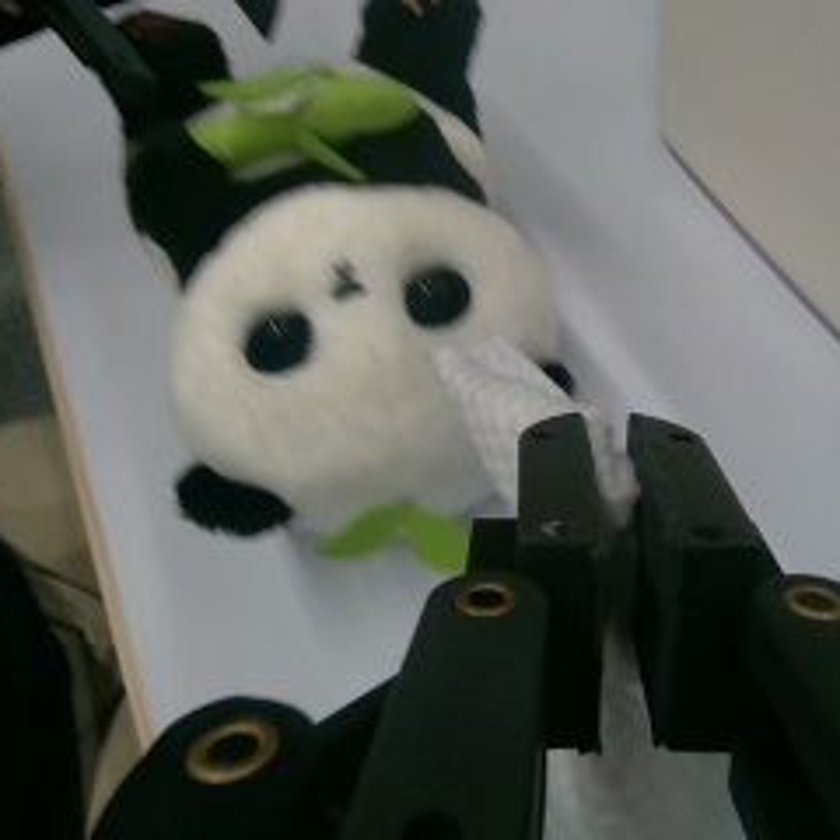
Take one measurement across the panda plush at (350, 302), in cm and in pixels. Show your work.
Physical size ≈ 15.4 cm
Edge pixels: (311, 68), (384, 506)
Apparent size = √((384 − 311)² + (506 − 68)²) = 444 px
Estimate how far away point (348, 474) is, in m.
0.233
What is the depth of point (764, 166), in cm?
32.5
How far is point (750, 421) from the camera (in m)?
0.316
